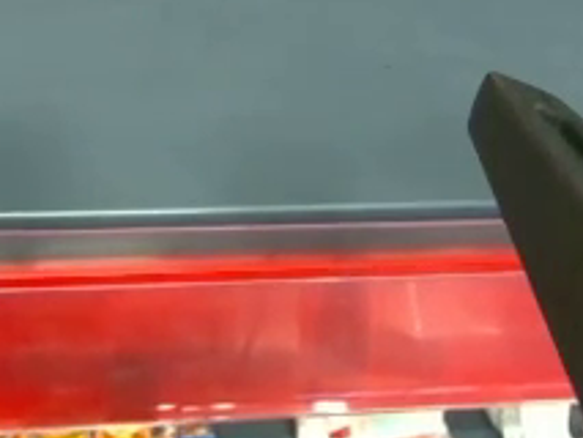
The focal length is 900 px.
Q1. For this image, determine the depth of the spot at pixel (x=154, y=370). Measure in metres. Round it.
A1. 0.19 m

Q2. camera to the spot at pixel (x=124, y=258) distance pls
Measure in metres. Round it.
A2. 0.19 m

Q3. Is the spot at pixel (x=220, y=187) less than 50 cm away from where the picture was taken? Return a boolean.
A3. True

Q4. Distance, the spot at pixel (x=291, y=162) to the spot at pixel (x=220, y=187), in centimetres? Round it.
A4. 2 cm

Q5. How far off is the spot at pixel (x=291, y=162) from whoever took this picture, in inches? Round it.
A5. 8 in

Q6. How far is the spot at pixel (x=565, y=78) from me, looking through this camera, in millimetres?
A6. 246 mm

